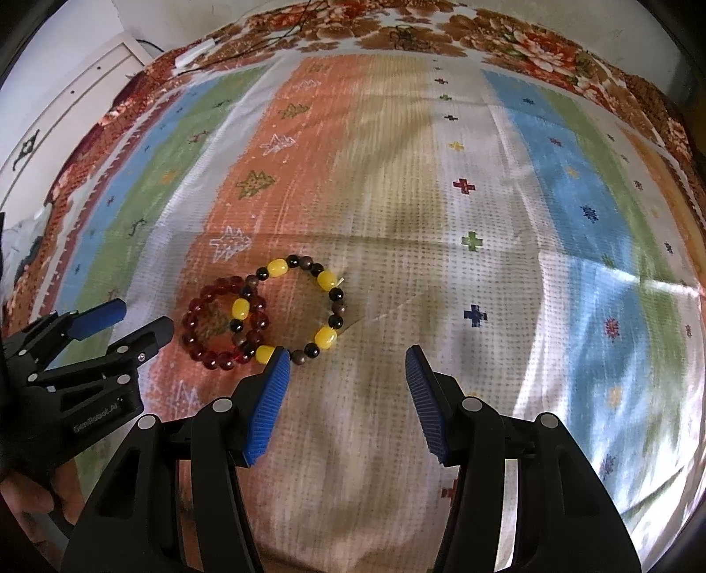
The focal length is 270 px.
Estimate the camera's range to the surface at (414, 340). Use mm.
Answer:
About 164 mm
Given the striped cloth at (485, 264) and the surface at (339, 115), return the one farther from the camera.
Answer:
The surface at (339, 115)
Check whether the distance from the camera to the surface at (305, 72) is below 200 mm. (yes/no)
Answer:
No
